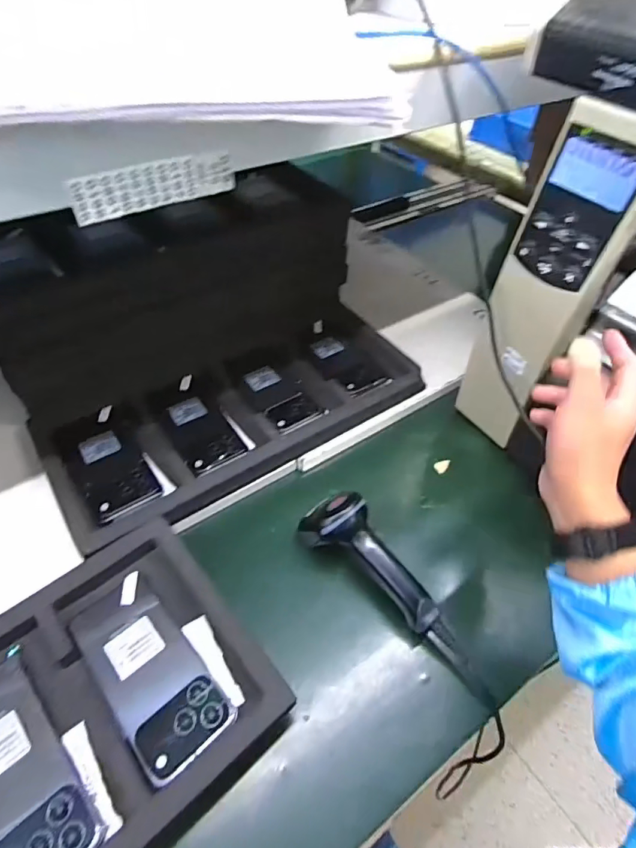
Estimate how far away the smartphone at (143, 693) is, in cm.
40.0
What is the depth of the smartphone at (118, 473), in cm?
55.5
